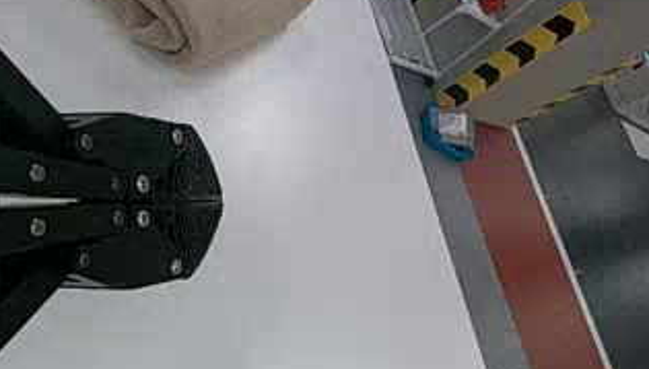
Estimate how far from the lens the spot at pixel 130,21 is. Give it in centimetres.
31.8 cm
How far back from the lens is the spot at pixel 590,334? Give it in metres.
2.450 m
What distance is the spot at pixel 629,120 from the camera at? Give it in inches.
239.8 in
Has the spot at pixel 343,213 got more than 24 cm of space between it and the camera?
yes
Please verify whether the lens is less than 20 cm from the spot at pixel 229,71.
no
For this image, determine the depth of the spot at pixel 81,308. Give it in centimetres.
24.2 cm
